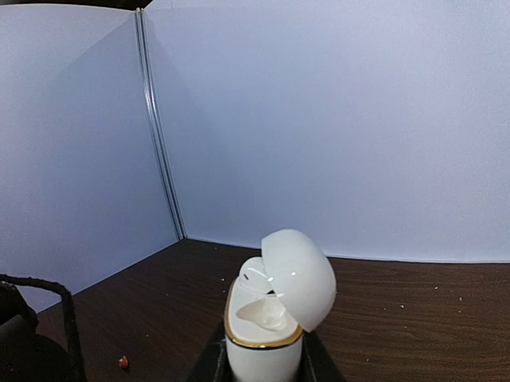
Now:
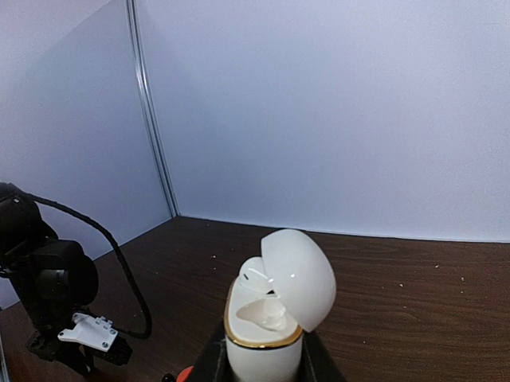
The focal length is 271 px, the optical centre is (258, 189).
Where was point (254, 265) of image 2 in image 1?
on the gripper
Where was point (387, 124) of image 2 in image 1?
[389, 153]
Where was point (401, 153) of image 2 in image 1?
[402, 180]
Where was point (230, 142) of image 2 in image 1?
[238, 167]
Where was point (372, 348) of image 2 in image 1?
[375, 365]
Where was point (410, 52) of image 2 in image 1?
[412, 83]
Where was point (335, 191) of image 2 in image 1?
[339, 216]
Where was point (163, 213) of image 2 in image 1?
[171, 235]
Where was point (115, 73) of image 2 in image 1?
[125, 96]
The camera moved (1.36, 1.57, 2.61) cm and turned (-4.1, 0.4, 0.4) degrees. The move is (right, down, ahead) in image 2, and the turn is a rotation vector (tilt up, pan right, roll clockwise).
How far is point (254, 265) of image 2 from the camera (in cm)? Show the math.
Same point in image 1: it moves with the camera, so can't triangulate
Depth by eye ~ 8.6 cm
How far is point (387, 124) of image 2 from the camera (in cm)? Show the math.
Same point in image 1: (389, 153)
Lens distortion: too large to triangulate
Depth by eye ~ 50.4 cm
